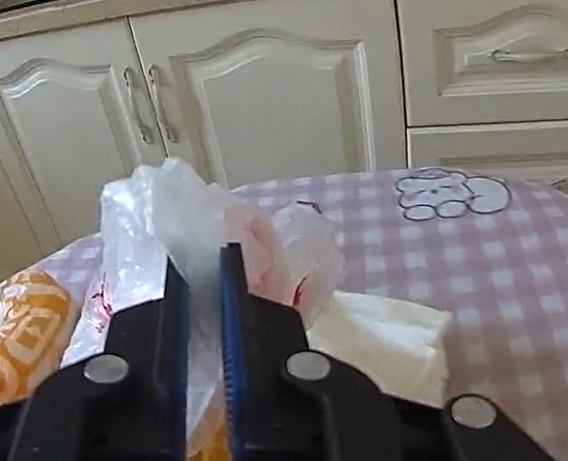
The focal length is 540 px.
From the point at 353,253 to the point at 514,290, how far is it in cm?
10.2

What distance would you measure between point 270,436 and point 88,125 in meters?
0.925

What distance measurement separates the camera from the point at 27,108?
35.69 inches

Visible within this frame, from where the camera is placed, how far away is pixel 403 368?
8.27 inches

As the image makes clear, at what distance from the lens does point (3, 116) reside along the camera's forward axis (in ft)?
3.063

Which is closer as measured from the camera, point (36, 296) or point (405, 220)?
point (36, 296)

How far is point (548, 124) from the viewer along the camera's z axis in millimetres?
736

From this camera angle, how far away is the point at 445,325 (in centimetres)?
22.8

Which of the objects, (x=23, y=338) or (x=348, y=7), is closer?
(x=23, y=338)

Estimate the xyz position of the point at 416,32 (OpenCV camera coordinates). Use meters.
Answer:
(0.190, -0.264, 0.691)

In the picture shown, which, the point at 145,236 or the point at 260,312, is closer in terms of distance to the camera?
the point at 260,312

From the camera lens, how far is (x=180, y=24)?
2.449 ft

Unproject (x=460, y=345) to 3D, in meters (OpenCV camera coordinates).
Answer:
(0.091, 0.061, 0.261)

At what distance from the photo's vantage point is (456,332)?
268mm

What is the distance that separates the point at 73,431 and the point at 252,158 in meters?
0.828

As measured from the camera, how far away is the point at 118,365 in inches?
3.15

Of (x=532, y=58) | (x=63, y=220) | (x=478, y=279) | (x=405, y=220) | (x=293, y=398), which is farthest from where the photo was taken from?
(x=63, y=220)

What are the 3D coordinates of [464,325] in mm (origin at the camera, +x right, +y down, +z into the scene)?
(96, 52, 271)

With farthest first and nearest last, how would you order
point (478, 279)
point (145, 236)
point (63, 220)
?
point (63, 220), point (478, 279), point (145, 236)

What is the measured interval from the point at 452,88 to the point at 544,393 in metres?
0.590

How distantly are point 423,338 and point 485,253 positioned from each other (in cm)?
10.9

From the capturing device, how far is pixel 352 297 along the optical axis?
0.248m
